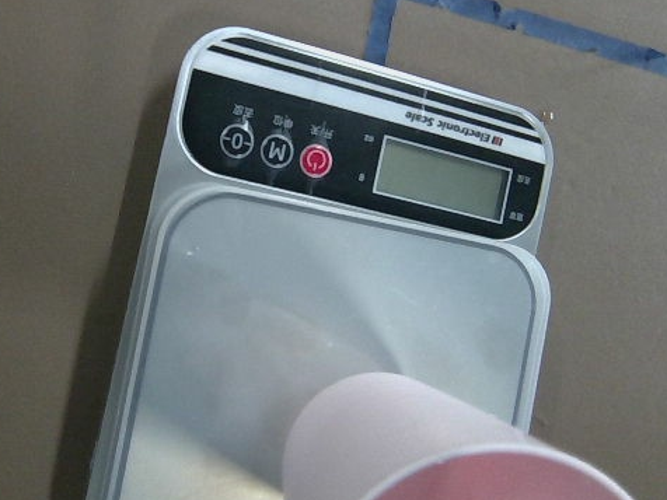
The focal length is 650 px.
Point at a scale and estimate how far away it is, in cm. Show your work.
Location: (346, 214)
Opposite edges: (135, 278), (538, 368)
Span in the image = sqrt((538 - 135)^2 + (368 - 278)^2) = 413 px
Real span: about 14.7 cm
Depth = focal length * real span / span in the image = 650 * 14.7 / 413 = 23.1 cm
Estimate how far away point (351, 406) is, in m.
0.195
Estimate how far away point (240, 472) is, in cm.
21.0
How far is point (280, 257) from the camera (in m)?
0.214
